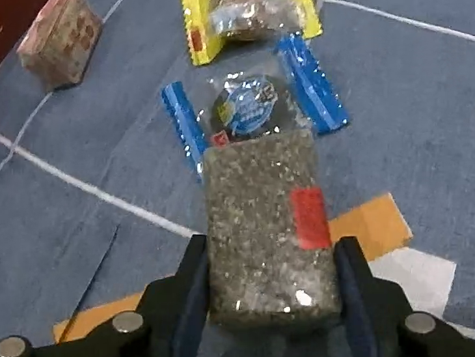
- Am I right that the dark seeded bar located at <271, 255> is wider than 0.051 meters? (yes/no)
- No
